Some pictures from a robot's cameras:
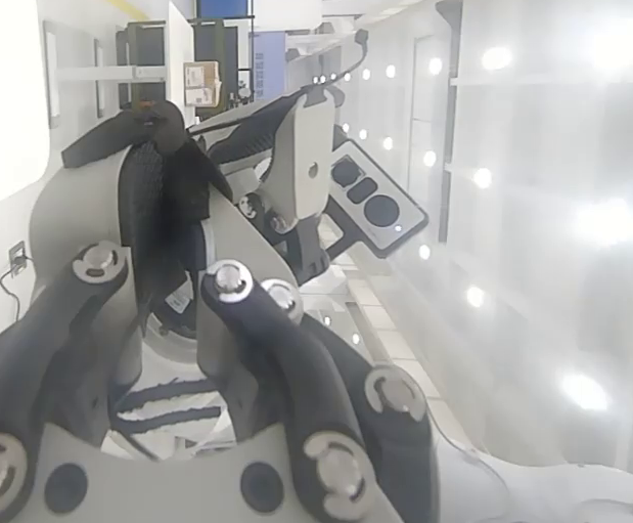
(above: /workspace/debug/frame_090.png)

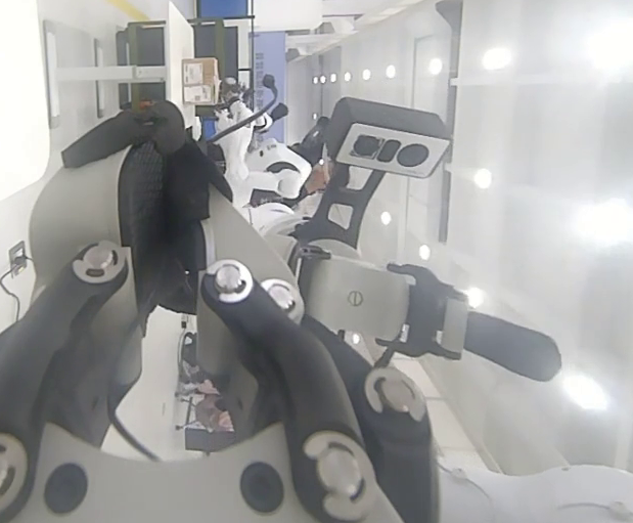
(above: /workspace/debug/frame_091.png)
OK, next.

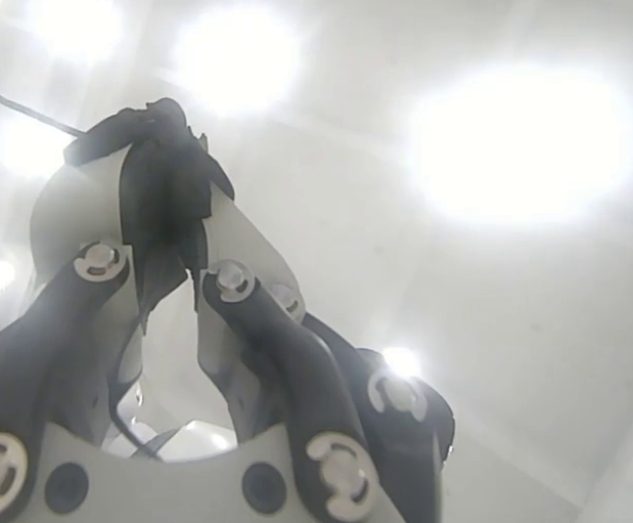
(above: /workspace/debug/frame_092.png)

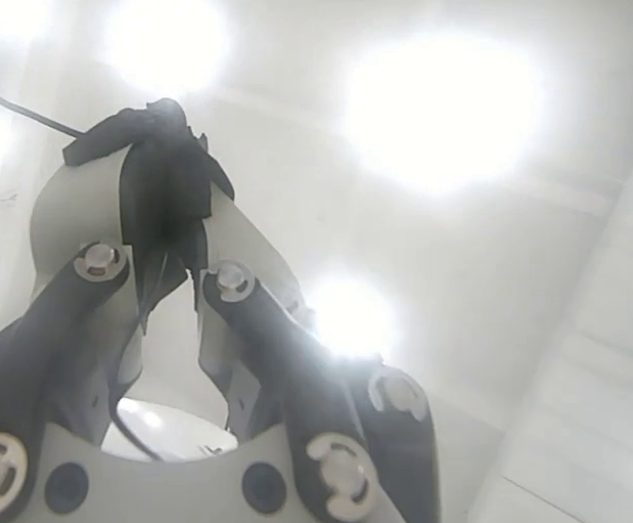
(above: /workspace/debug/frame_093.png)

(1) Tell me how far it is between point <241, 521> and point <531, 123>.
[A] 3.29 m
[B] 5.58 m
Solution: [B] 5.58 m
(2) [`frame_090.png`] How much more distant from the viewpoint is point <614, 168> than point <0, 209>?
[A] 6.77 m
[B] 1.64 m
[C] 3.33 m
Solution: [C] 3.33 m
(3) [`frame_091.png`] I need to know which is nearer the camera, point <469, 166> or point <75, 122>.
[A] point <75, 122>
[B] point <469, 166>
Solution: [A] point <75, 122>
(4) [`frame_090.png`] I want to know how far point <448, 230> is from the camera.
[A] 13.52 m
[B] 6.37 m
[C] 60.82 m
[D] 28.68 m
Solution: [B] 6.37 m
